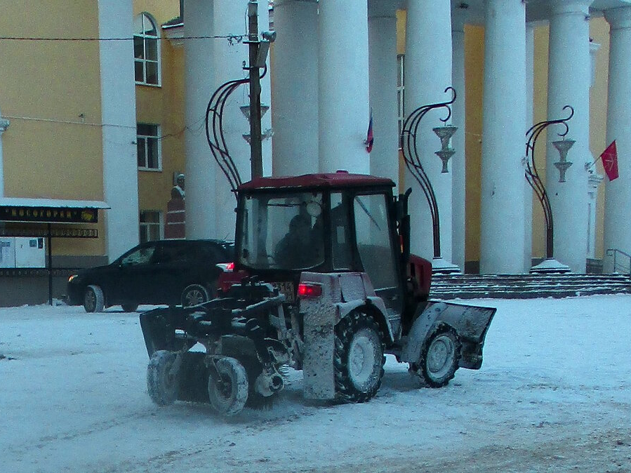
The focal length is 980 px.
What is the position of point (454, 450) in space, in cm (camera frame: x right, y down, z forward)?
(105, 162, 749)

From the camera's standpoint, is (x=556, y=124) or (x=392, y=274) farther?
(x=556, y=124)

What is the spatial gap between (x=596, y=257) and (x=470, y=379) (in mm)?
32202

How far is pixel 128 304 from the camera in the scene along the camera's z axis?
21258 mm

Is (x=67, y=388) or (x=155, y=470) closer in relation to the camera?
(x=155, y=470)

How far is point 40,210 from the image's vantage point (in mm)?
25967

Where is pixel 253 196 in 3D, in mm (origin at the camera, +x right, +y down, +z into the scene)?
(-625, -401, 9949)

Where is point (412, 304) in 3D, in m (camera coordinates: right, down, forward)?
(1.01, 0.71, 10.28)

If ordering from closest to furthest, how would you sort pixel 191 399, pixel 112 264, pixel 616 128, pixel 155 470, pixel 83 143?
1. pixel 155 470
2. pixel 191 399
3. pixel 112 264
4. pixel 83 143
5. pixel 616 128

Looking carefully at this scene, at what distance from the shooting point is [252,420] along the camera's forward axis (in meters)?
8.73

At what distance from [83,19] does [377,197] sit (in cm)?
2048

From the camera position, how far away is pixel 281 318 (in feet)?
29.6

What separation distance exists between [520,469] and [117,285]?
15.5 metres

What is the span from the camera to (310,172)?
103ft

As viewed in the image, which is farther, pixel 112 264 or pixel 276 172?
pixel 276 172

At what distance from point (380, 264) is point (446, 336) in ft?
4.03

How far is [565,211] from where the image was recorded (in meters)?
32.2

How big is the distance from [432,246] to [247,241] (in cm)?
1888

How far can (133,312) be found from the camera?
2156cm

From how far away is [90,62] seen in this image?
28.2 meters

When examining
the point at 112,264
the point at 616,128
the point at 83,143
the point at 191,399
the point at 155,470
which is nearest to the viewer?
the point at 155,470

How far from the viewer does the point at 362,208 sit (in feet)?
31.6

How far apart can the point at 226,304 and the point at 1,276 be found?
59.5ft
